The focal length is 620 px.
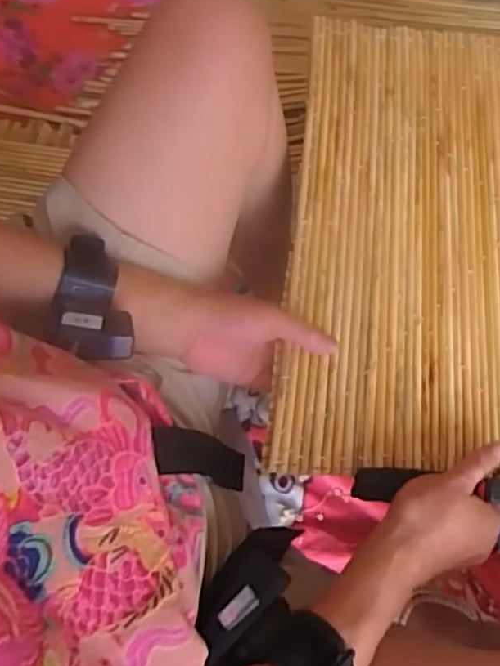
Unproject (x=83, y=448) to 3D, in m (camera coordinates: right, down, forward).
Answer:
(-0.078, 0.055, 0.355)

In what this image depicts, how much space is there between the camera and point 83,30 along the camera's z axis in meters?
1.121

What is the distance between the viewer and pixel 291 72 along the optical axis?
0.994 metres

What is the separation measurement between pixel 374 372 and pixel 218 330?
0.131 meters

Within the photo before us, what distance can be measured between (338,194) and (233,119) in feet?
0.390

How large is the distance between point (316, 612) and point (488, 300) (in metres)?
0.289

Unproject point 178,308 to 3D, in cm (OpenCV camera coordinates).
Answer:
(-4.7, -2.4, 49.6)

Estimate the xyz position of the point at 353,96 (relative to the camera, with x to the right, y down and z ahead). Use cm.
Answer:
(10.9, -24.7, 60.2)

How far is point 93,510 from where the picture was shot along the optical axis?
0.352 meters

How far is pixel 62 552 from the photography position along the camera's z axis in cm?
33.2

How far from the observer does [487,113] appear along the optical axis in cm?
57.9

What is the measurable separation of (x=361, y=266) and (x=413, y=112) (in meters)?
0.186

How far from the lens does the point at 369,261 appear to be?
54.5 cm

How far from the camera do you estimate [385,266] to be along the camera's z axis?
1.777 ft

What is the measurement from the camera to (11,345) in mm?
381

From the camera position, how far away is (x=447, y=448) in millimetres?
485
